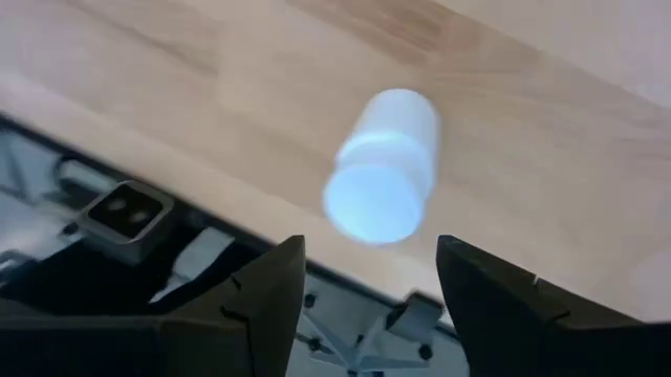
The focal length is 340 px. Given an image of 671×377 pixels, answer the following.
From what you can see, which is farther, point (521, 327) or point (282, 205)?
point (282, 205)

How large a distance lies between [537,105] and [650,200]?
0.076 meters

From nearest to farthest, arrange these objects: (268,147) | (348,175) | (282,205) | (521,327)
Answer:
(521,327) < (348,175) < (268,147) < (282,205)

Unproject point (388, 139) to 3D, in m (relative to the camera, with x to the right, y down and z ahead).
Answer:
(0.019, -0.018, 0.123)

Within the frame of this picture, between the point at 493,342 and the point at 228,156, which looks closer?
the point at 493,342

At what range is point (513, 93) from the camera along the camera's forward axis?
0.152m

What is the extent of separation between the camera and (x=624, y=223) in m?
0.173

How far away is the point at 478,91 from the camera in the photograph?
0.512 feet

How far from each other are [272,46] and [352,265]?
0.157 m

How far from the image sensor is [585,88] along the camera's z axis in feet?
0.470

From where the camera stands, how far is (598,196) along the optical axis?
0.169 metres

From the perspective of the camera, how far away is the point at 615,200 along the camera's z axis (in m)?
0.167

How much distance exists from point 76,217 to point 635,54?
311mm

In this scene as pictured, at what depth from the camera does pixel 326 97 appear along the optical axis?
179mm

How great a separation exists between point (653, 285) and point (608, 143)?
9.9 cm

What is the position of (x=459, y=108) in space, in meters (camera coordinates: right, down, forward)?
(0.059, -0.039, 0.163)

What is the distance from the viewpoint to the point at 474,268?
3.18 inches

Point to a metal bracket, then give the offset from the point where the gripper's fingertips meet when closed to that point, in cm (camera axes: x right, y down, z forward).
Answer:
(125,214), offset (-15.5, -0.2, 12.2)
